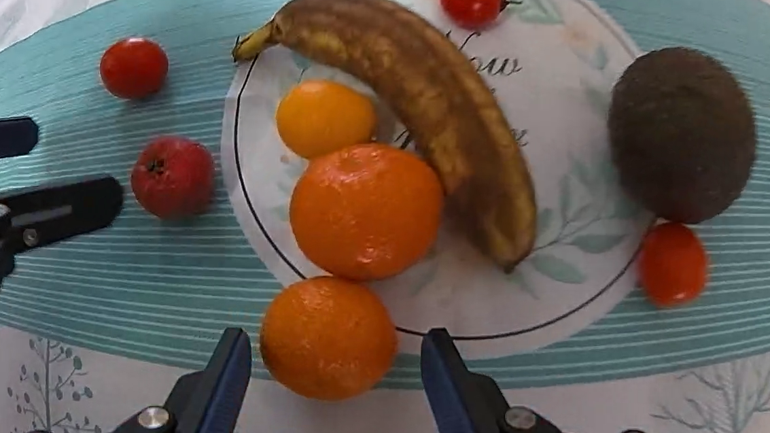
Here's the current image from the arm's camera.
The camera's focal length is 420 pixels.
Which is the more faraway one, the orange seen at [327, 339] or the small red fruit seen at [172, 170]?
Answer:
The small red fruit
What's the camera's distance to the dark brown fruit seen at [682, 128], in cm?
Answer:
8.8 cm
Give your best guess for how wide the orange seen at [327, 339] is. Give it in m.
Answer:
0.040 m
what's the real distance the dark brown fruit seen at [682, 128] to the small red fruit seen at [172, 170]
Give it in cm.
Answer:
17.2 cm
